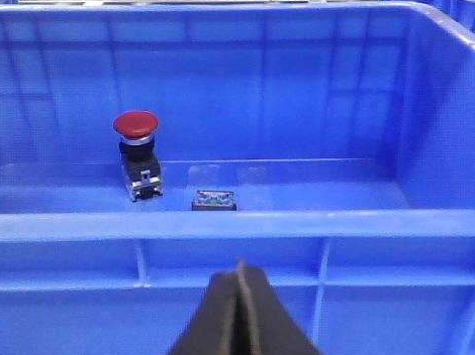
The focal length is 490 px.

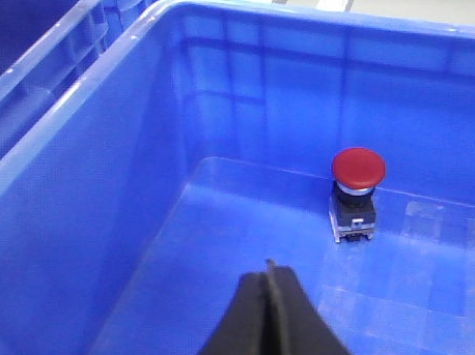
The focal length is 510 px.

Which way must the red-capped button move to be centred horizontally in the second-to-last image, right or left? right
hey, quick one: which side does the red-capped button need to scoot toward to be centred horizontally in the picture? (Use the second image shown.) left
